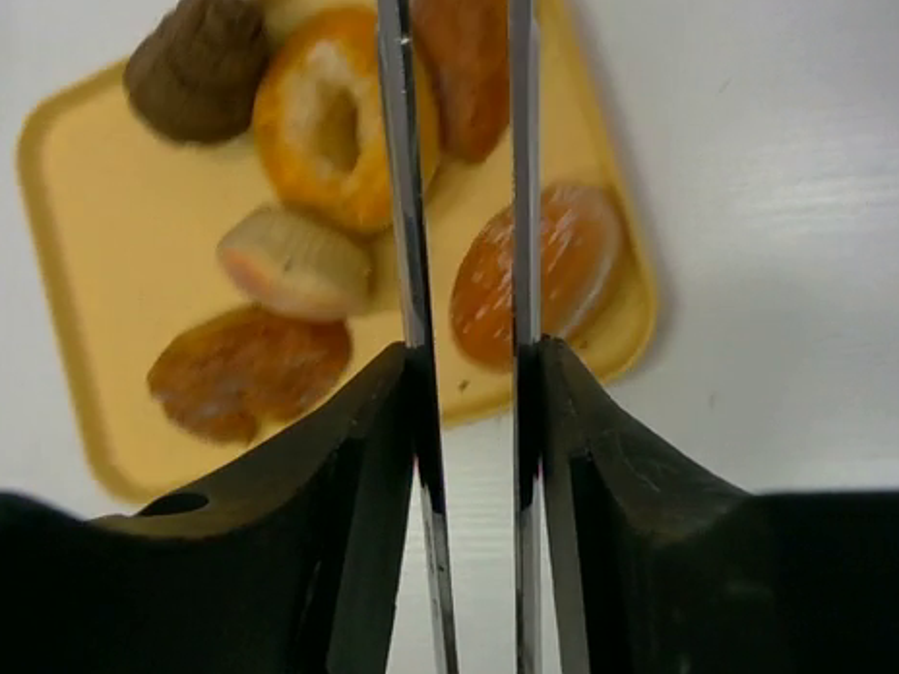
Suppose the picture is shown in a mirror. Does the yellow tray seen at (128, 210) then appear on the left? no
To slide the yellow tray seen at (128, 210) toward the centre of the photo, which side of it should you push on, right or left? left
